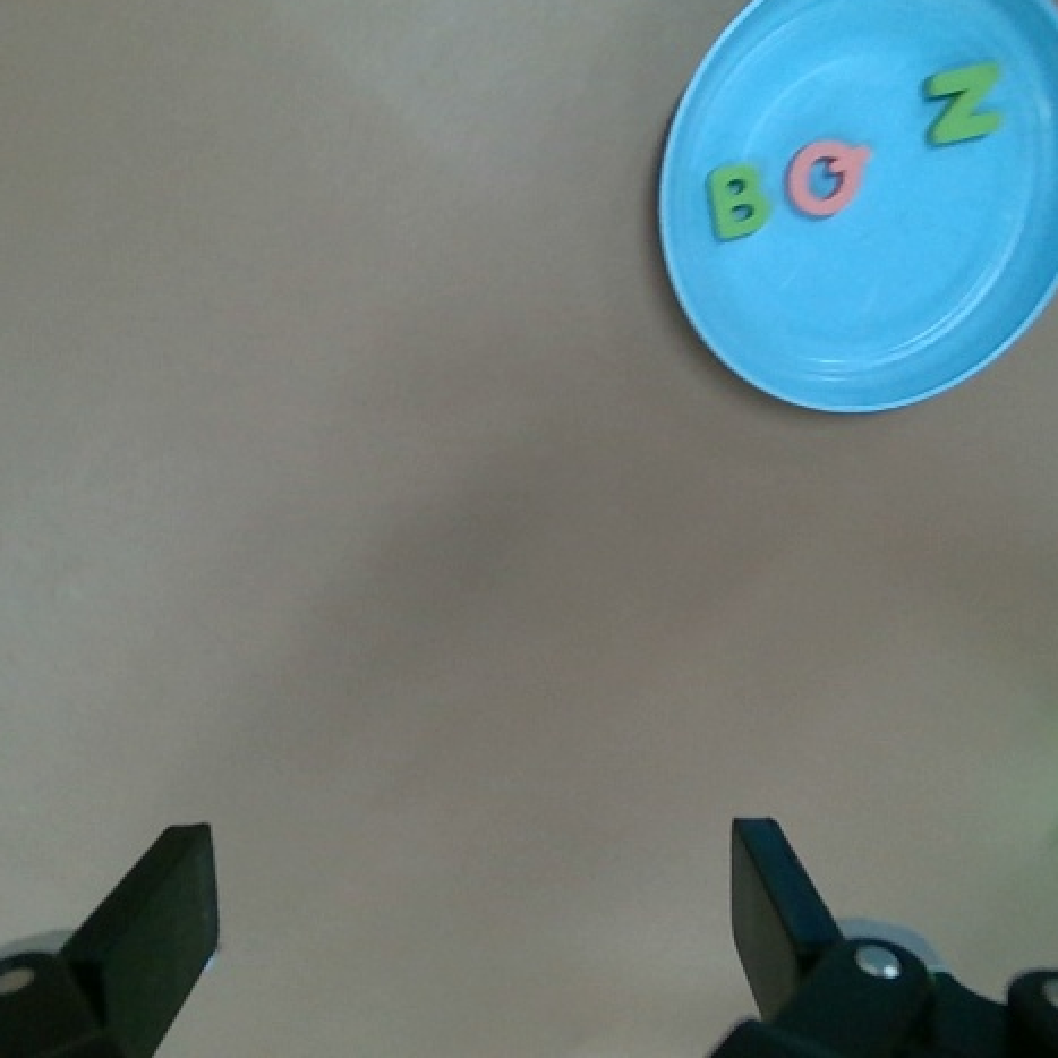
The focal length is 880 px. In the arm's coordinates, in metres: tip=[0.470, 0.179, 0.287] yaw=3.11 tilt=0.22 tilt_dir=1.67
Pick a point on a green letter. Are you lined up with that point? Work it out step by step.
Green letter: at (970, 84)
Going straight down, the gripper lands at: (484, 443)
Gap right in the picture ≈ 0.218 m
Gap up in the picture ≈ 0.163 m
Picture right, in the arm's axes = (cos(yaw), sin(yaw)) = (cos(3.11), sin(3.11)) = (-1.000, 0.032)
Picture up, in the arm's axes = (-sin(yaw), cos(yaw)) = (-0.032, -1.000)
Move = gap right × picture right + gap up × picture up = 0.218 × (-1.000, 0.032) + 0.163 × (-0.032, -1.000) = (-0.223, -0.156) m
Goal = tip + move = (0.470, 0.179) + (-0.223, -0.156) = (0.247, 0.023) m
Length of the move = √((-0.223)² + (-0.156)²) = 0.272 m
Lined up (within 0.02 m)? 0.272 ≥ 0.02, so no
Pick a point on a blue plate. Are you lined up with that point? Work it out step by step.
Blue plate: at (855, 286)
Going straight down, the gripper lands at: (484, 443)
Gap right in the picture ≈ 0.179 m
Gap up in the picture ≈ 0.076 m
Picture right, in the arm's axes = (cos(yaw), sin(yaw)) = (cos(3.11), sin(3.11)) = (-1.000, 0.032)
Picture up, in the arm's axes = (-sin(yaw), cos(yaw)) = (-0.032, -1.000)
Move = gap right × picture right + gap up × picture up = 0.179 × (-1.000, 0.032) + 0.076 × (-0.032, -1.000) = (-0.181, -0.070) m
Goal = tip + move = (0.470, 0.179) + (-0.181, -0.070) = (0.289, 0.109) m
Length of the move = √((-0.181)² + (-0.070)²) = 0.194 m
Lined up (within 0.02 m)? 0.194 ≥ 0.02, so no
